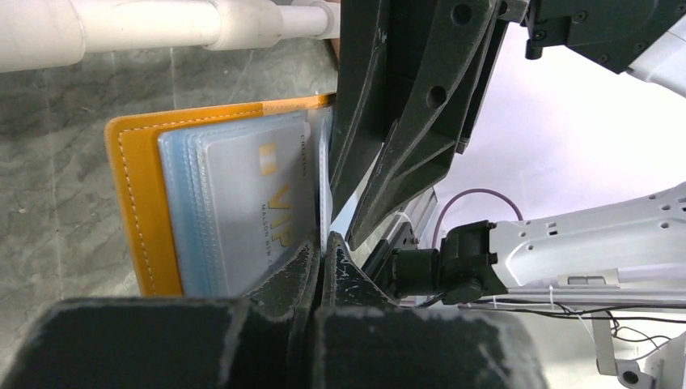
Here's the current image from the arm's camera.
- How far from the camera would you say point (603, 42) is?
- About 7.4 inches from the camera.
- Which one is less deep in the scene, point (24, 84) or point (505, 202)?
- I'd say point (24, 84).
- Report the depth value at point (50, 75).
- About 7.1 inches from the camera.
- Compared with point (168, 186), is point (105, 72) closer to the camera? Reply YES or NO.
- NO
